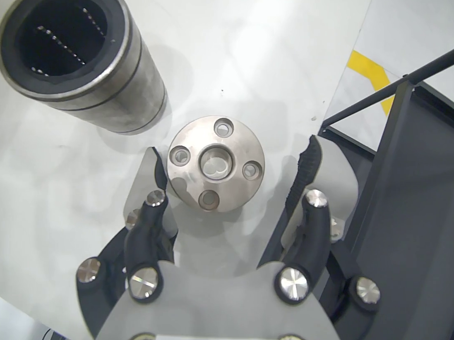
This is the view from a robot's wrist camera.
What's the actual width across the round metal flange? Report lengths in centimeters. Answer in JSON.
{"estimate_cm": 5.4}
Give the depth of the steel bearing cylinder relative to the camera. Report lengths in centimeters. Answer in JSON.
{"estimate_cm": 10.1}
